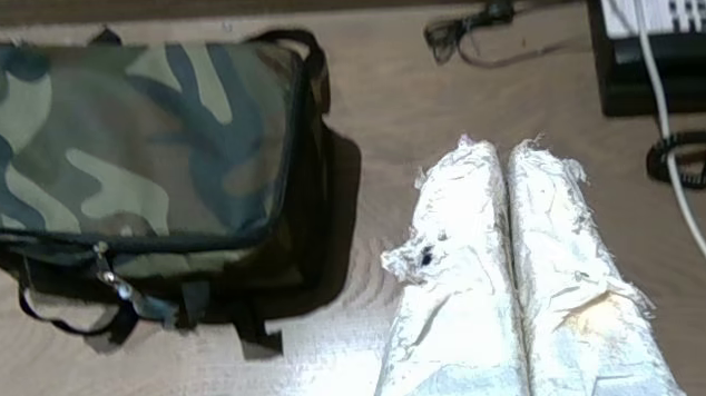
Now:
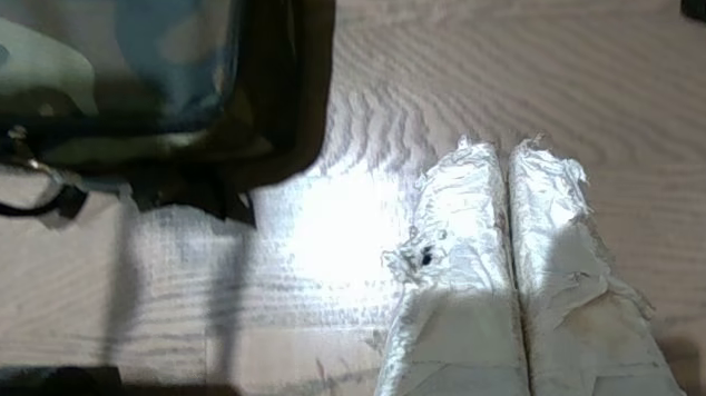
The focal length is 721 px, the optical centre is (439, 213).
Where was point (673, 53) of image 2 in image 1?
[643, 208]
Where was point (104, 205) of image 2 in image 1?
[149, 332]
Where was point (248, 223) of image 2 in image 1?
[276, 349]
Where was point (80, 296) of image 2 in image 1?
out of view
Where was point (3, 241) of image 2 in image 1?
[56, 364]
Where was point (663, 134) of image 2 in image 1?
[639, 273]
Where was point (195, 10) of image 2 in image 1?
[254, 155]
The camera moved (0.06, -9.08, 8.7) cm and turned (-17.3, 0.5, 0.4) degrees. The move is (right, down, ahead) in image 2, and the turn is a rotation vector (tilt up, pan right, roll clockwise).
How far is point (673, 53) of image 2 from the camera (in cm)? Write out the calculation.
Same point in image 1: (643, 208)
Lens distortion: small
Corrected for the turn = (643, 208) rotated by (17.3, -0.5, -0.4) degrees = (645, -18)
Shift in y = -18 - 53 = -71 px
Pixels from centre = -18 - 213 = -231 px
Depth = (focal length · move down - pixels from centre · move ahead) / shift = (721 · (-9.08) - (-231) · 8.7) / (-71) = (-6546.68 - (-2009.7)) / (-71) = -4536.98 / (-71) = 63.9 cm
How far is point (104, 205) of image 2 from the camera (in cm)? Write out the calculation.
Same point in image 1: (149, 332)
Lens distortion: small
Corrected for the turn = (149, 332) rotated by (17.3, -0.5, -0.4) degrees = (143, 115)
Shift in y = 115 - 205 = -90 px
Pixels from centre = 115 - 213 = -98 px
Depth = (focal length · move down - pixels from centre · move ahead) / shift = (721 · (-9.08) - (-98) · 8.7) / (-90) = (-6546.68 - (-852.6)) / (-90) = -5694.08 / (-90) = 63.3 cm
